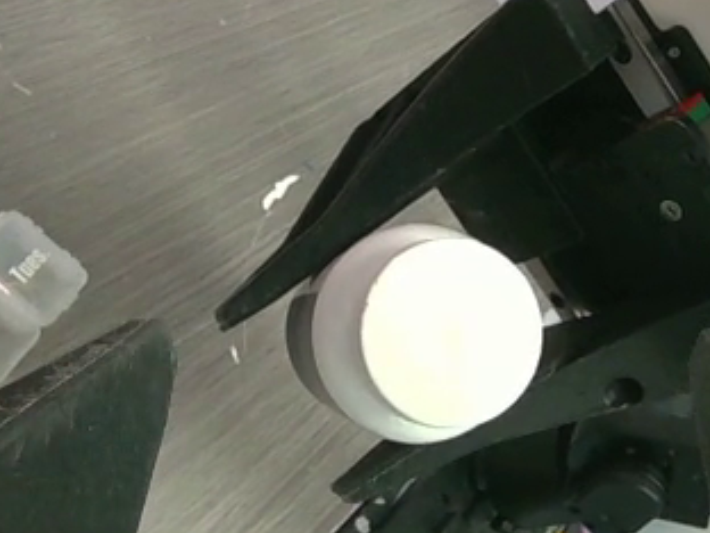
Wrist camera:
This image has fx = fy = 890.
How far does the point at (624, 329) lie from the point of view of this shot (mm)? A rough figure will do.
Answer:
207 millimetres
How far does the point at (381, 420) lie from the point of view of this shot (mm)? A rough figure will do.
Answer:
190 millimetres
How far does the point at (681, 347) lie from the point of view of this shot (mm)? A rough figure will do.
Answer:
197 millimetres
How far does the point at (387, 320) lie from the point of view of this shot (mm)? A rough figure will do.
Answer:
181 millimetres
